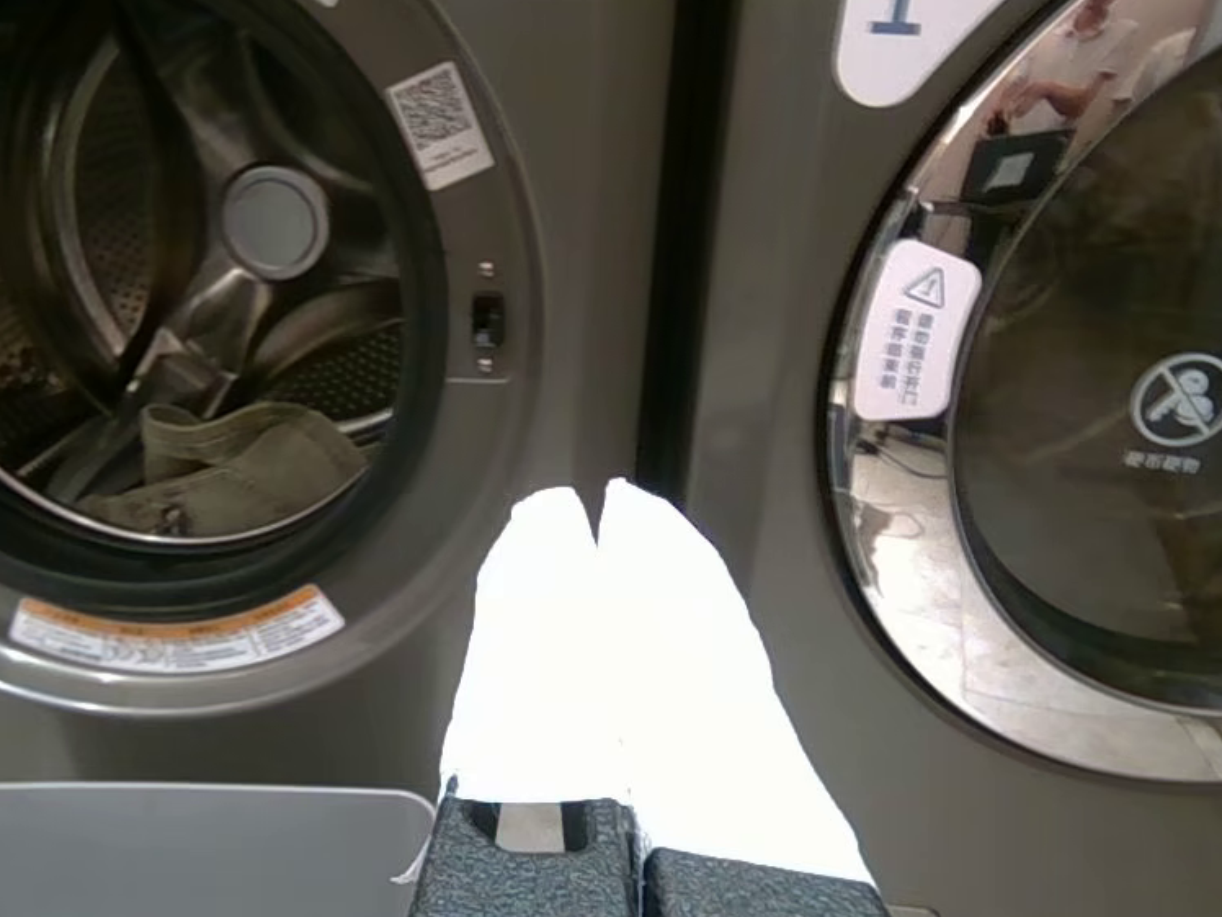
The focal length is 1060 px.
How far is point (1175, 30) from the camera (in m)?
0.491
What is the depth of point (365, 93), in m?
0.559
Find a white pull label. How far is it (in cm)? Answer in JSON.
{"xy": [914, 17], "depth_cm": 49.6}
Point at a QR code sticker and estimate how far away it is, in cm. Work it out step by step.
Pixel: (433, 111)
Endpoints: (418, 73), (463, 178)
Size in pixels = √((463 - 418)² + (178 - 73)²) = 114 px
True size ≈ 5.7 cm
Distance = focal length · true size / size in pixels = 1060 · 5.7 / 114 = 53.0 cm
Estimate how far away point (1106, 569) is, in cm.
64.3
